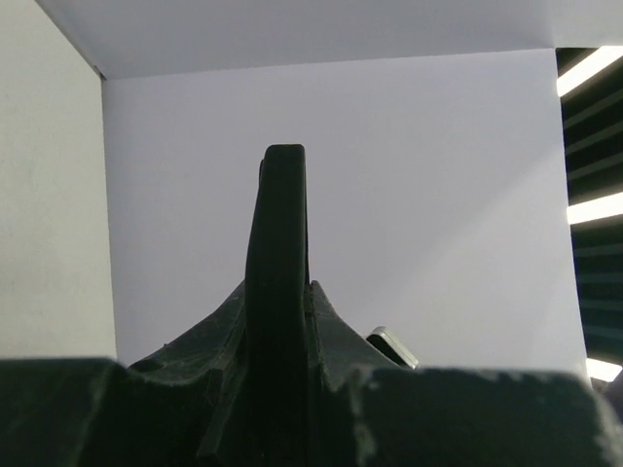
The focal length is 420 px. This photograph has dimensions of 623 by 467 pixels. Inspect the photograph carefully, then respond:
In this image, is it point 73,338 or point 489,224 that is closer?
point 73,338

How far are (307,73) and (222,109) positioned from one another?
0.619 feet

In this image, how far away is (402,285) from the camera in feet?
2.69

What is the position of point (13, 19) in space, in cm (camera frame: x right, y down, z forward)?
(-36.3, -26.0, 49.8)

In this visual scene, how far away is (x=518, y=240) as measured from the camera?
858mm

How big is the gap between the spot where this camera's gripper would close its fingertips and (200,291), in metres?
0.67

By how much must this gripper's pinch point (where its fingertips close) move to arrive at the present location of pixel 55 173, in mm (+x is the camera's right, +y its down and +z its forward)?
(-339, -100, 412)

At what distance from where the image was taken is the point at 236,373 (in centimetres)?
7.8

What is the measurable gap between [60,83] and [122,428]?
2.317 ft

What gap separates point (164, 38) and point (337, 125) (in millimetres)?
356

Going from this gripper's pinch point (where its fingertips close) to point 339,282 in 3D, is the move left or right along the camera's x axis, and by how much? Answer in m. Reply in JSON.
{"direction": "right", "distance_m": 0.062}

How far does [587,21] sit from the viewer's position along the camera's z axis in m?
0.78

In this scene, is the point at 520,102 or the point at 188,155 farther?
the point at 520,102

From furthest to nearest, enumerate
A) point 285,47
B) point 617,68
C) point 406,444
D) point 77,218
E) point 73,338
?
point 617,68 → point 285,47 → point 77,218 → point 73,338 → point 406,444

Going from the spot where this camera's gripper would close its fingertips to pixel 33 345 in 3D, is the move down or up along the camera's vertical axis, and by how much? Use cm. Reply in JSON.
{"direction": "down", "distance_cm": 11.0}

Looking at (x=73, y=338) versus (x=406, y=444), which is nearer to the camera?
(x=406, y=444)

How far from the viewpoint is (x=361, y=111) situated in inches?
34.05

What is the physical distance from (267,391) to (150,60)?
32.95 inches

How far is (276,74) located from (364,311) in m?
0.51

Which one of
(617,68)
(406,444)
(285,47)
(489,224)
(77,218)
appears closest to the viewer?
(406,444)

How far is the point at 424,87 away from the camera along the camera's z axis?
0.89 m

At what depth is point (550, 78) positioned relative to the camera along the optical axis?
0.92 m

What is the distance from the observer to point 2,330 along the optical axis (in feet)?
1.37

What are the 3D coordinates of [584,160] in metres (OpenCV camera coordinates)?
(1.248, -0.336, 1.953)

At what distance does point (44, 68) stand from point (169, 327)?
0.46 m

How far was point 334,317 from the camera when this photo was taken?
0.344 feet

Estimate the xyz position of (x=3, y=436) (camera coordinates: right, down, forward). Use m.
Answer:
(-0.023, 0.015, 0.030)
